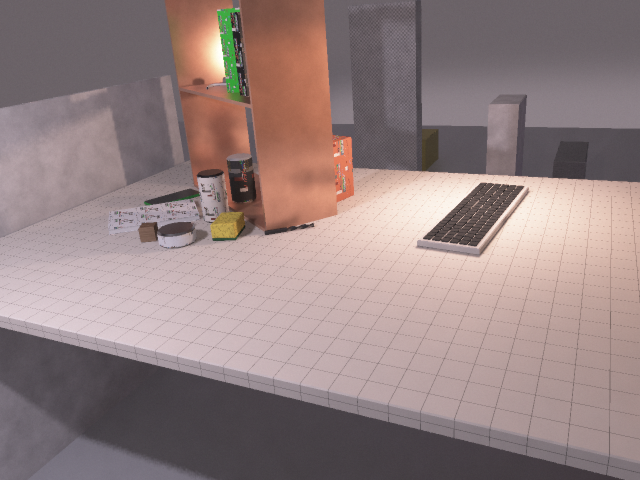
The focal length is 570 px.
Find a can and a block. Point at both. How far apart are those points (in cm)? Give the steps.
Can: pixel (212, 193), depth ≈ 138.2 cm
Block: pixel (148, 232), depth ≈ 131.6 cm
Offset in the image plane ≈ 16.5 cm
Depth offset = 138.2 - 131.6 = 6.6 cm
Straight-line distance = √(offset in the image plane² + depth offset²) = √(16.5² + 6.6²) = 17.8 cm
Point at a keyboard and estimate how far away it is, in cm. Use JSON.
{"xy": [474, 218], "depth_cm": 126.8}
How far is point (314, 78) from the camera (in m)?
1.27
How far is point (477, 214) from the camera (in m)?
1.29
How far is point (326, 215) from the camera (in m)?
1.39
